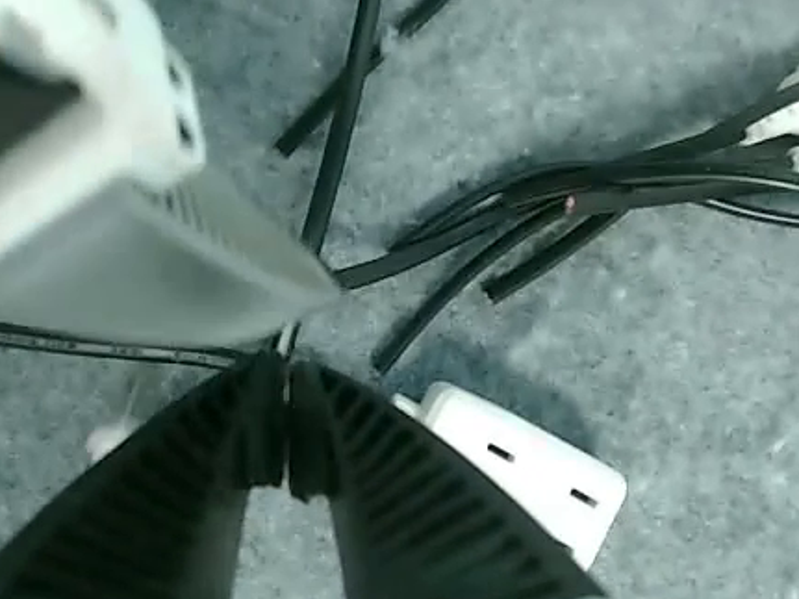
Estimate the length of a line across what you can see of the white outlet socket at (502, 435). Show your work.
Physical size: about 4.9 cm
Endpoints: (441, 382), (609, 528)
Size in the image = sqrt((609 - 441)^2 + (528 - 382)^2) = 223 px
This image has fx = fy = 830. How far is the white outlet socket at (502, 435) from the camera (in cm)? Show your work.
Distance = focal length * physical size / size in the image = 830 * 4.9 / 223 = 18.2 cm
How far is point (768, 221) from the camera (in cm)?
22.4
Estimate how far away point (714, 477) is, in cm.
21.4
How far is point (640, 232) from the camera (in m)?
0.22
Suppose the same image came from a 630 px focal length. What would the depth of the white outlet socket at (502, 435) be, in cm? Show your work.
Distance = focal length * physical size / size in the image = 630 * 4.9 / 223 = 13.8 cm
